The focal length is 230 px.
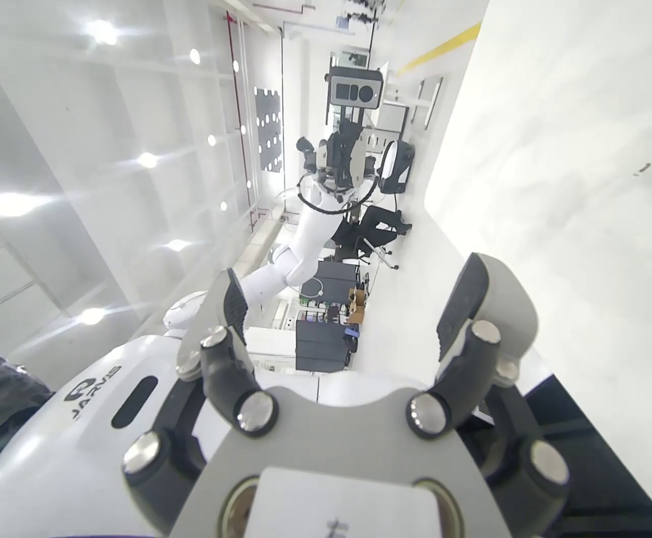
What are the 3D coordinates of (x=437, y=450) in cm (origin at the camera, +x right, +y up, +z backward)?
(2.1, -4.5, -5.2)

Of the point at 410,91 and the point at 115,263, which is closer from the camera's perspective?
the point at 410,91

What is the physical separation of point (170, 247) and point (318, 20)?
265.40 inches

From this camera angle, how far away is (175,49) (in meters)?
4.526

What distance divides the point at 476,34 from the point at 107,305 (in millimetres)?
6223

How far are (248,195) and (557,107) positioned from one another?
8.042 meters

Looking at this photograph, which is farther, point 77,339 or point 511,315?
point 77,339

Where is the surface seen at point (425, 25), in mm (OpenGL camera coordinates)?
(1098, 3136, -3143)

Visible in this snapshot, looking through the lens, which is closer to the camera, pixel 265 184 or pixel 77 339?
pixel 77 339

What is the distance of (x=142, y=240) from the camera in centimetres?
434.9

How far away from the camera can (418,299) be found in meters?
2.360

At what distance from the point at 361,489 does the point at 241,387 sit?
39 mm

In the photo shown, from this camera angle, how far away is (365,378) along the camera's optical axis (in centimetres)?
40.6

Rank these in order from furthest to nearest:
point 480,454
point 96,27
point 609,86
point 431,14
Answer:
point 96,27, point 431,14, point 480,454, point 609,86

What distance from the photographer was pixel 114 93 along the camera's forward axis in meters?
3.685

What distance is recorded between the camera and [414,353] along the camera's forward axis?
2310 mm

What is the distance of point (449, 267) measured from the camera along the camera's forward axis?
6.029 ft

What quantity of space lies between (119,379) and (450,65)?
3099 mm

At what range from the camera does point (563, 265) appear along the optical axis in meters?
0.258

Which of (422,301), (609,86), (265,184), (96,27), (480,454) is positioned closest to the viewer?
(609,86)

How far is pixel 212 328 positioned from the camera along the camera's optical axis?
0.084 m

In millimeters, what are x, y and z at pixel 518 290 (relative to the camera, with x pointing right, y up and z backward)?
(62, -14, -81)

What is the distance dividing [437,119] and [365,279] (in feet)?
11.682
